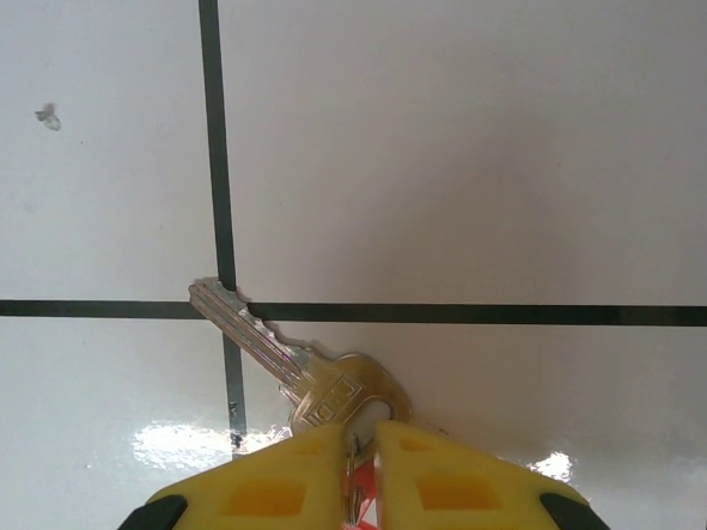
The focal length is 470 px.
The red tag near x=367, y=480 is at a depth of 10.2cm.
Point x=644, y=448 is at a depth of 9.4cm.
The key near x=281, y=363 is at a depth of 10.2cm.
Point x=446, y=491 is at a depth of 7.1cm.
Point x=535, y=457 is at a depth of 9.8cm.
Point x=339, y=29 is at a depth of 9.0cm.
